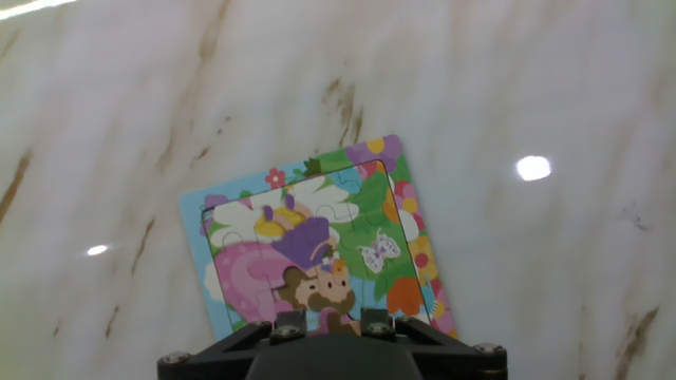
Where along the depth axis is pixel (40, 77), counting from the camera? Use cm. Round it. Number only.
31
What is the distance between the camera and pixel (34, 136)? Use cm. Round it. Number only.
31
Estimate how far pixel (239, 154) lies from pixel (550, 322) in the physical scene. Use cm. Round it. Number only.
23
Is pixel (239, 154) less than 50 centimeters out from the lens? Yes or no?
yes
